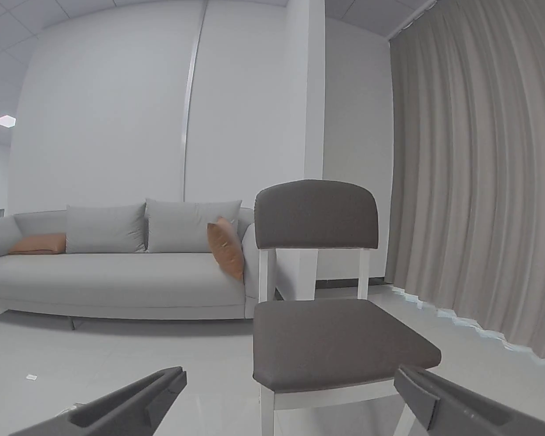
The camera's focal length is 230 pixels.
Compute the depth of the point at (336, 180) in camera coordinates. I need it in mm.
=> 2093 millimetres
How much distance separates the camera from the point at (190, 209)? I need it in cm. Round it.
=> 160 centimetres
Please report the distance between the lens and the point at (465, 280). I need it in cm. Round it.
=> 129 centimetres
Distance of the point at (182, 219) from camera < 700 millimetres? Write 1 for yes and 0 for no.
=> 0
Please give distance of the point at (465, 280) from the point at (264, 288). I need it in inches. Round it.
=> 62 inches
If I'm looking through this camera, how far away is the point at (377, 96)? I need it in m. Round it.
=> 2.21 metres
